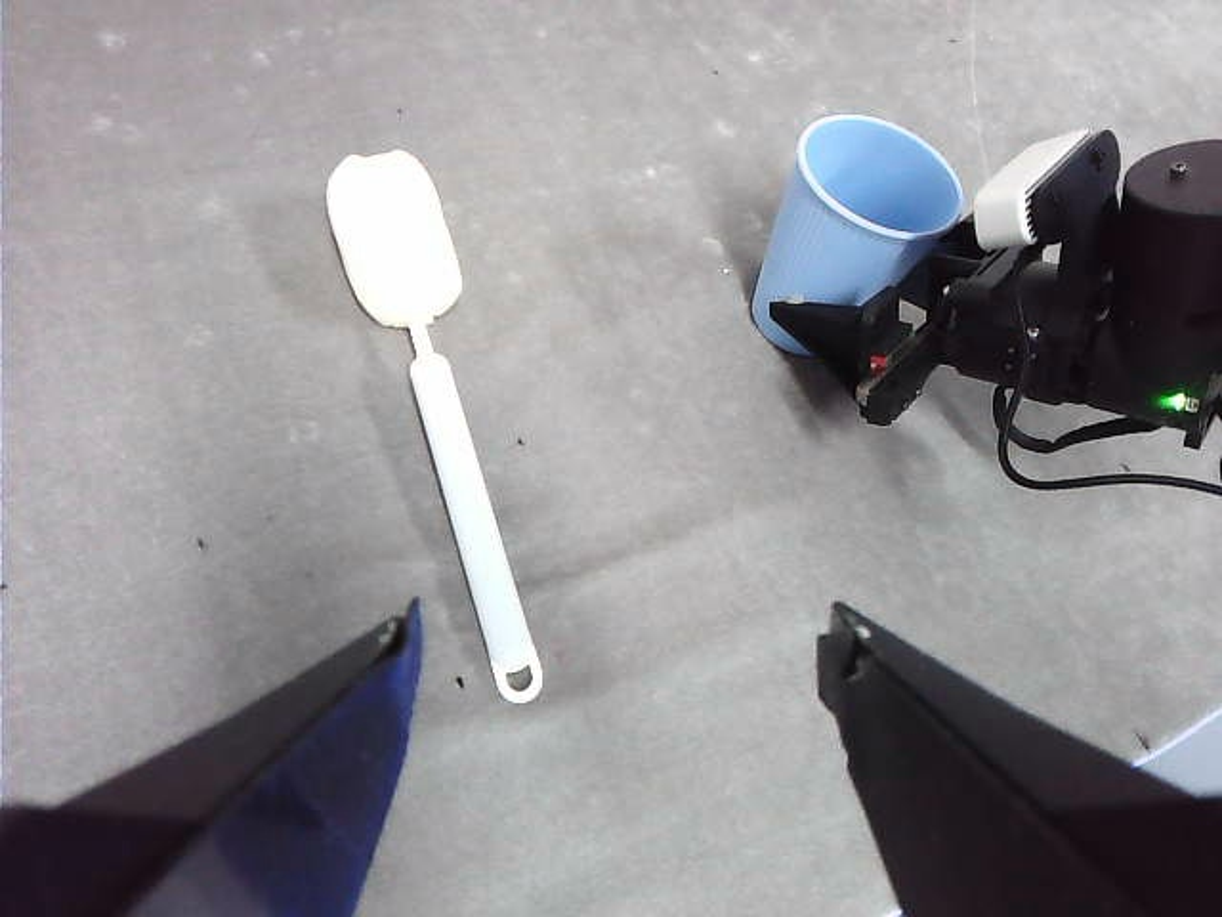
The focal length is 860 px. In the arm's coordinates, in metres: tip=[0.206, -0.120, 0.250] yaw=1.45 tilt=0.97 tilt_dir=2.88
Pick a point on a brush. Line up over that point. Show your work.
Brush: at (449, 449)
Going straight down, the gripper lands at: (501, 907)
Offset right in the image ~ -0.039 m
Offset up in the image ~ 0.179 m
Image right, in the arm's axes = (cos(yaw), sin(yaw)) = (cos(1.45), sin(1.45)) = (0.121, 0.993)
Image up, in the arm's axes = (-sin(yaw), cos(yaw)) = (-0.993, 0.121)
Move = offset right * image right + offset up * image up = -0.039 * (0.121, 0.993) + 0.179 * (-0.993, 0.121) = (-0.182, -0.017) m
Target = tip + move = (0.206, -0.120) + (-0.182, -0.017) = (0.024, -0.137) m
Distance to move = sqrt((-0.182)**2 + (-0.017)**2) = 0.183 m
Lined up to begin with (within 0.02 m)? 0.183 >= 0.02, so no
